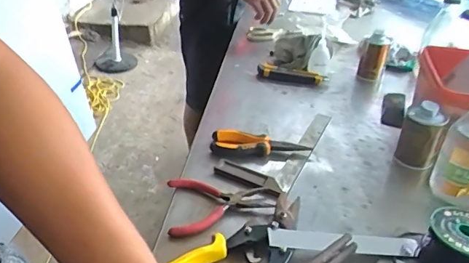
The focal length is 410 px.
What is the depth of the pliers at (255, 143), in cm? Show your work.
Edge pixels: (210, 144), (312, 148)
Physical size across the view ≈ 16.7 cm
Apparent size = √((312 − 210)² + (148 − 144)²) = 102 px
Depth = focal length × physical size ÷ apparent size = 410 × 16.7 ÷ 102 = 67.1 cm
